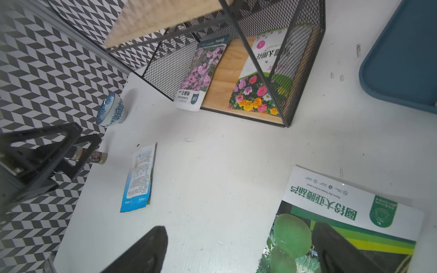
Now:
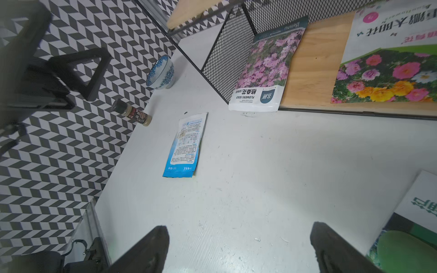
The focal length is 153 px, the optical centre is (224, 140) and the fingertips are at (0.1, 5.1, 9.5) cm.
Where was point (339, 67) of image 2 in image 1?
[236, 82]
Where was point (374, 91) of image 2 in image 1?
[246, 103]
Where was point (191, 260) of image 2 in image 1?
out of view
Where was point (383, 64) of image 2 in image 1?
[255, 83]
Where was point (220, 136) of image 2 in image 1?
[167, 162]
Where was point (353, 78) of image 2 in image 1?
[240, 91]
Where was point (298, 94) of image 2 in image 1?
[213, 99]
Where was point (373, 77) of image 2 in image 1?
[248, 92]
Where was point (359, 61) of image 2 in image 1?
[246, 78]
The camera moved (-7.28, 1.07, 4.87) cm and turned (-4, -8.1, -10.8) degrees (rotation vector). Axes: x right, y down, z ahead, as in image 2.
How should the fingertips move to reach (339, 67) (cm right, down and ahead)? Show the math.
In image 1: (236, 82)
Lens distortion: small
With the camera's turn undone = (236, 82) rotated by (4, 8.1, 10.8) degrees = (271, 73)
Disparity in x = 271 − 339 = -68 px
Pixels from centre = 271 − 224 = 47 px
Depth = (focal length × move right − pixels from centre × move ahead) / disparity = (153 × (-7.28) − 47 × 4.87) / (-68) = (-1113.84 − 228.89) / (-68) = -1342.73 / (-68) = 19.7 cm
Right of the camera ≈ 14.8 cm
Down from the camera ≈ -8.8 cm
Offset = (right, down, depth) − fingertips = (14.8, -8.8, 19.7) − (0.1, 5.1, 9.5) = (14.7, -13.9, 10.2) cm
If I closed now, would that point be between the fingertips? no
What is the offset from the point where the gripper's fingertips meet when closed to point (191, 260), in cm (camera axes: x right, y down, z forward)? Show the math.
In image 1: out of view, so can't triangulate
Depth by eye ≈ 24.6 cm
Right of the camera ≈ -5.3 cm
Down from the camera ≈ 18.0 cm
Offset = (right, down, depth) − fingertips = (-5.3, 18.0, 24.6) − (0.1, 5.1, 9.5) = (-5.4, 12.9, 15.1) cm
If I closed now, would that point be between the fingertips? no
